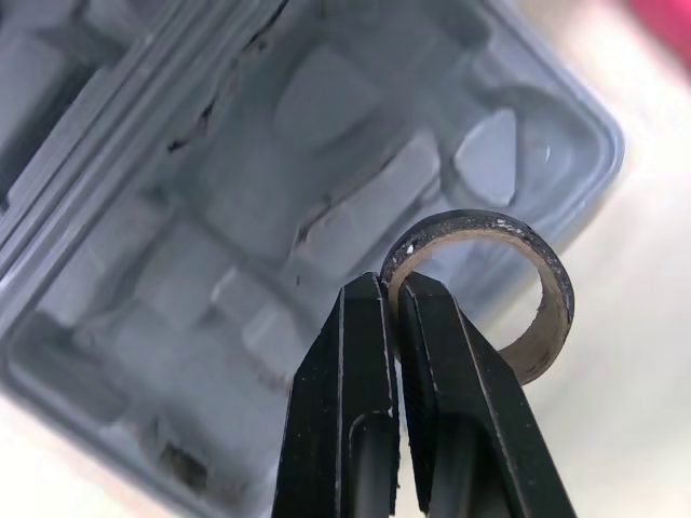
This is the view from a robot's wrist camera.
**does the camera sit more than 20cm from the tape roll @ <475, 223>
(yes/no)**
no

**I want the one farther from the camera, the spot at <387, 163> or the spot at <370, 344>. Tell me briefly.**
The spot at <387, 163>, by depth.

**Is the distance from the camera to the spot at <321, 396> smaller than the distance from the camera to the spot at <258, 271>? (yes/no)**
yes

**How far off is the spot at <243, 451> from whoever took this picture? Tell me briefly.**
It's roughly 15.4cm from the lens.

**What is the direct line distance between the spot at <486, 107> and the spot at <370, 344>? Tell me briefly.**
They're about 9.3cm apart.

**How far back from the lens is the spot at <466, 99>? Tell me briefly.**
Close to 12.8cm.

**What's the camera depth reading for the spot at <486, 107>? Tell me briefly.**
The depth is 12.8cm.

